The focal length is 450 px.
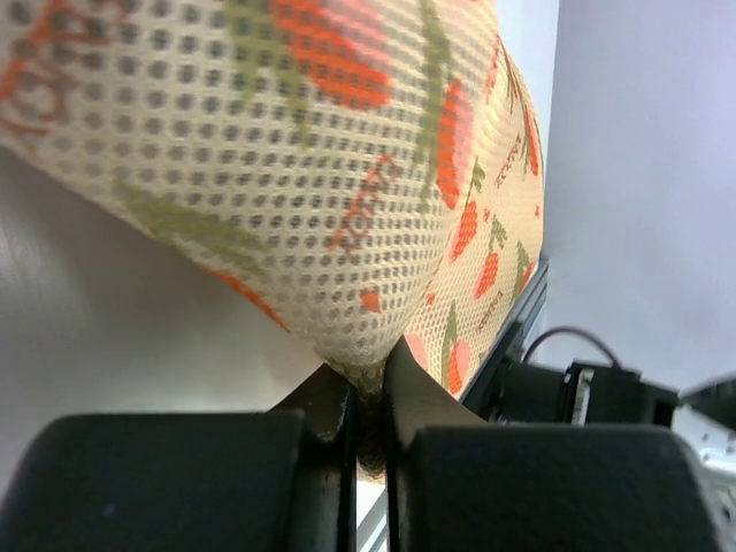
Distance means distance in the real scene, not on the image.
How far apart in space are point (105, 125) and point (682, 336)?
2.466 feet

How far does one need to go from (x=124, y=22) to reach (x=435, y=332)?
0.133 metres

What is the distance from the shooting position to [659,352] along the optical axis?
0.657 meters

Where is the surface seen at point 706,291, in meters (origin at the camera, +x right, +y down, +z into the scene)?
(0.445, 0.018, 0.596)

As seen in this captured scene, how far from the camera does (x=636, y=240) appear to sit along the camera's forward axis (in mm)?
617

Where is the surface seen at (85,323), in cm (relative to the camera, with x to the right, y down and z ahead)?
(-6.6, 1.0, 10.2)

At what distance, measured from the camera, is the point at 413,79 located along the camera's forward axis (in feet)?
0.276

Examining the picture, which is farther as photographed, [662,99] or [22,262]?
[662,99]

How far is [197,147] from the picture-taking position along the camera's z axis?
6.3cm

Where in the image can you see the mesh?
(366, 380)

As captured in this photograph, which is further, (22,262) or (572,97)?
(572,97)

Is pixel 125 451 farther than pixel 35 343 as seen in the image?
No

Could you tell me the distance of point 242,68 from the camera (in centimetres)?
6.3

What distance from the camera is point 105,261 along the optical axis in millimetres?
104

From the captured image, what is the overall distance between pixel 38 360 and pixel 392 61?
3.71 inches

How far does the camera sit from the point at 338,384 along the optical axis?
0.094 m

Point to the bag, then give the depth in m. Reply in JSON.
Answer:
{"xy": [345, 150], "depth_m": 0.077}

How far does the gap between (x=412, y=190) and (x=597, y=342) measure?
701 millimetres

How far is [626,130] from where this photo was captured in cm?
57.4
